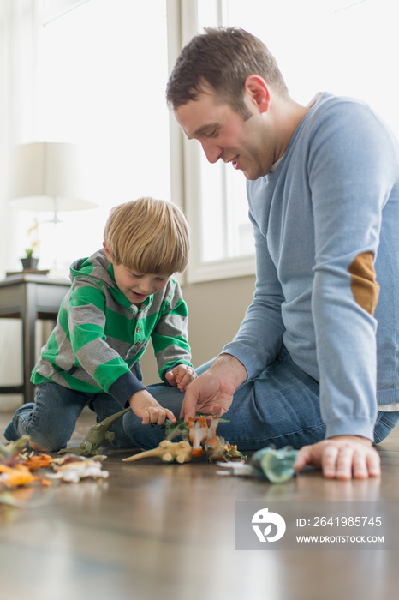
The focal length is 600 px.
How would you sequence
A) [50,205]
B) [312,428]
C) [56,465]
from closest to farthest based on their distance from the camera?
[56,465], [312,428], [50,205]

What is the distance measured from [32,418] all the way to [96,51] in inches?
94.8

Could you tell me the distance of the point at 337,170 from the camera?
916 millimetres

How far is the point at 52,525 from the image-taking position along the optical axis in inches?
25.1

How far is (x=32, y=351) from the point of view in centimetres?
246

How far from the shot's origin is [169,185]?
2.73 meters

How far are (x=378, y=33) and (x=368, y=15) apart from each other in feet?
0.29

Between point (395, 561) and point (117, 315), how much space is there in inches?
38.8

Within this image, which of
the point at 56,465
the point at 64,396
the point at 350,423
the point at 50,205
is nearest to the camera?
the point at 350,423

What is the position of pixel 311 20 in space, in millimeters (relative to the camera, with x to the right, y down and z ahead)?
(420, -1050, 2236)

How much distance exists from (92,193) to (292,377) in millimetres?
1841

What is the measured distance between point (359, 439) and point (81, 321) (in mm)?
690

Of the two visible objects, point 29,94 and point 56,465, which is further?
point 29,94

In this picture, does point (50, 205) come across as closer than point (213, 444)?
No

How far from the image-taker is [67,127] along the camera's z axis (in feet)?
11.1

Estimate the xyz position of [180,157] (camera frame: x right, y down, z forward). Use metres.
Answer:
(-0.08, -0.63, 2.62)

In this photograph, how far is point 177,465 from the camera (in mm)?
1037

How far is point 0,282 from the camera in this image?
2611 millimetres

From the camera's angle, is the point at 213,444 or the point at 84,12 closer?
the point at 213,444

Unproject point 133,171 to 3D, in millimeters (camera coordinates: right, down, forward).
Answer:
(-330, -644, 2996)

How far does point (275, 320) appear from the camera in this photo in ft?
4.21

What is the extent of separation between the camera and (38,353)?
3236 mm

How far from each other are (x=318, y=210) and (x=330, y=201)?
0.03 metres
